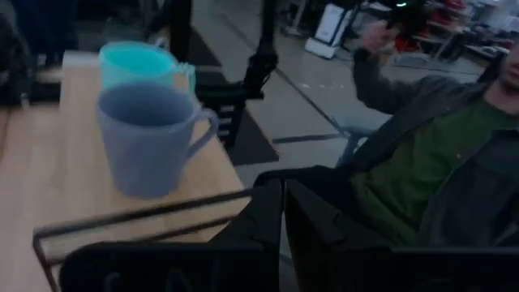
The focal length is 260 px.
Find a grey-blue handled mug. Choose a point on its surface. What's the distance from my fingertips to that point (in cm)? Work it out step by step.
Where the fingertips would meet: pixel (285, 194), depth ≈ 11.0 cm
Grey-blue handled mug: pixel (148, 113), depth ≈ 28.2 cm
Forward = object depth - fingertip depth = 28.2 - 11.0 = 17.2 cm
Right of the fingertips ≈ -13.2 cm
Down from the fingertips ≈ -5.7 cm
Total distance = √(forward² + right² + down²) = √(17.2² + (-13.2)² + (-5.7)²) = 22.4 cm
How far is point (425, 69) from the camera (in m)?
5.001
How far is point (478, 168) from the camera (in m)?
0.641
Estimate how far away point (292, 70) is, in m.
3.650
